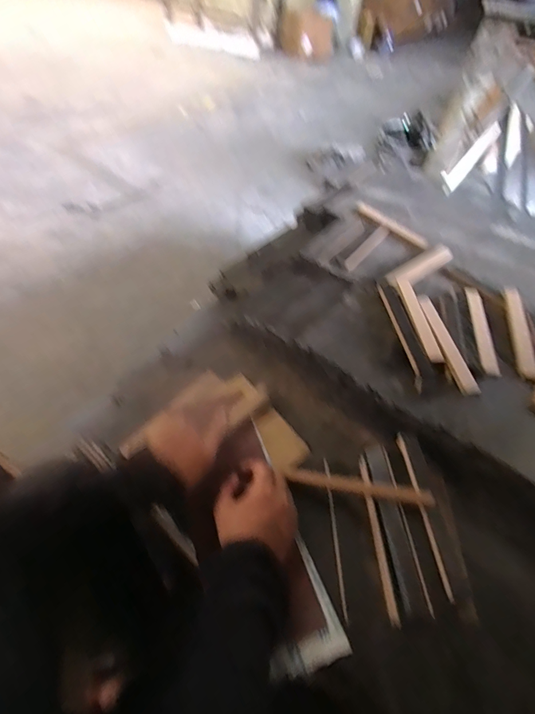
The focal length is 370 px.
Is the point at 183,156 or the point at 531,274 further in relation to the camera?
the point at 183,156

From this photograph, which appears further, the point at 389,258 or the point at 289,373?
the point at 389,258

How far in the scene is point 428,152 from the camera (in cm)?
148.7

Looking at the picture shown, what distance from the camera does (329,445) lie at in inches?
20.63

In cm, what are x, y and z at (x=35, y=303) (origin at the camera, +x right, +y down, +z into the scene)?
(-83.9, -19.2, 134.3)

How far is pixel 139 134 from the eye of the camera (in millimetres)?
2419

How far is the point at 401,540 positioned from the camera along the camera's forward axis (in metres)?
0.415

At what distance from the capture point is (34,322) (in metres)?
1.266

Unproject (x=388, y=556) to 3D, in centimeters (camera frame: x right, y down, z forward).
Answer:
(13.3, 22.0, 41.4)

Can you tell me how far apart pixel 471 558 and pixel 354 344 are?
312 mm

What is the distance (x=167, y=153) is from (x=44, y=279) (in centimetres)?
123.5

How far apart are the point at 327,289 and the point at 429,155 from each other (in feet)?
4.025

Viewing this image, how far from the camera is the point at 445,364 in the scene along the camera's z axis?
1.694 feet

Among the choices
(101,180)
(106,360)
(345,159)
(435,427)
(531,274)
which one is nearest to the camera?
(435,427)

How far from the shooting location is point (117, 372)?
118.1 centimetres

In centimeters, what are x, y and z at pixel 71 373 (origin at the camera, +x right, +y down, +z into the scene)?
(-61.1, 5.1, 115.9)

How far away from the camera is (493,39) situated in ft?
3.704

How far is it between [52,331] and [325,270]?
101.6cm

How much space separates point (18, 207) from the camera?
1846 mm

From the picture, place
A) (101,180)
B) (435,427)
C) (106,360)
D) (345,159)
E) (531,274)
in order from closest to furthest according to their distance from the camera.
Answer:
(435,427) → (531,274) → (106,360) → (101,180) → (345,159)

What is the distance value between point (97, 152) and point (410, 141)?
188.8 centimetres

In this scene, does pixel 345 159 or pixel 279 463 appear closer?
pixel 279 463

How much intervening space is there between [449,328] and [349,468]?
267mm
